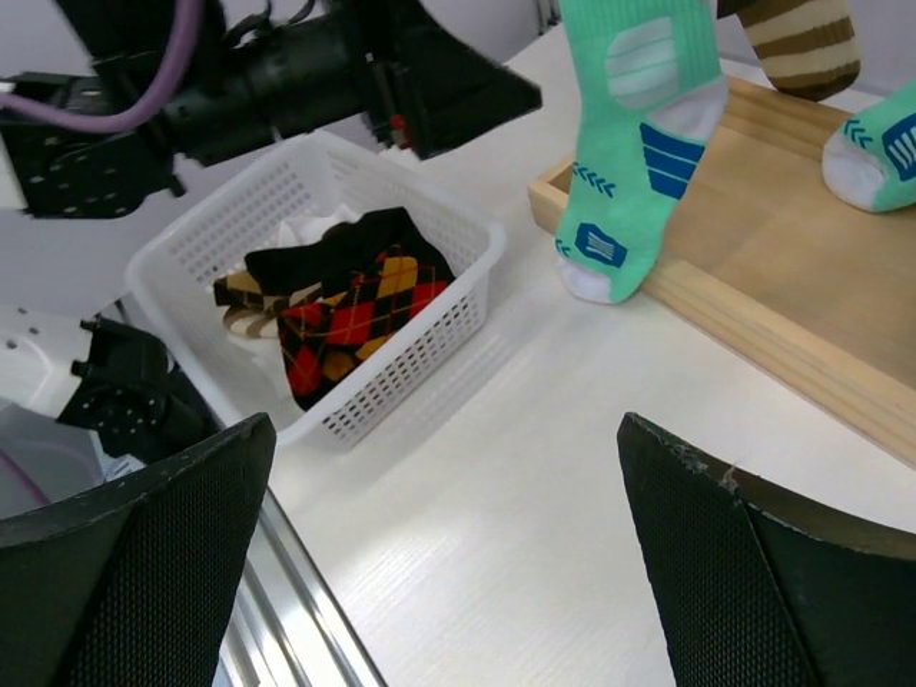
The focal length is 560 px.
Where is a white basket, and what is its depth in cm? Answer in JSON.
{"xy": [317, 172], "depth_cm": 64.6}
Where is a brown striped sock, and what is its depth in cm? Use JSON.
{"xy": [803, 39], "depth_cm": 45.9}
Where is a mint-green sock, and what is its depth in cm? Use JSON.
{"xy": [653, 86], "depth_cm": 35.7}
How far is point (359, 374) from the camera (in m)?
0.404
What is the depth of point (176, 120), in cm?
30.0
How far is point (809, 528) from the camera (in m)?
0.077
